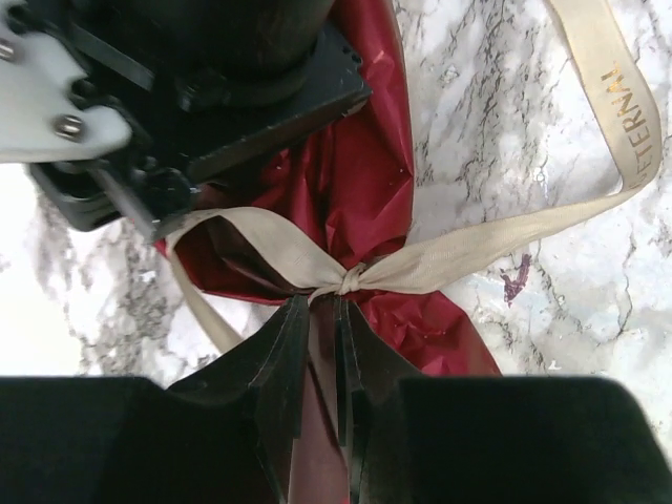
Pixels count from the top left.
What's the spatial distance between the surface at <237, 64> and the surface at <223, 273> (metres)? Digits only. 0.122
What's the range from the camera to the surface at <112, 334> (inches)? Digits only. 9.1
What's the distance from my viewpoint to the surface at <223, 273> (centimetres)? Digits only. 19.5
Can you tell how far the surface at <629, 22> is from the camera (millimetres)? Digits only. 206
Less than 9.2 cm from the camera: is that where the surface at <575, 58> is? no
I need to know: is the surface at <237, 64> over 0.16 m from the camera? no
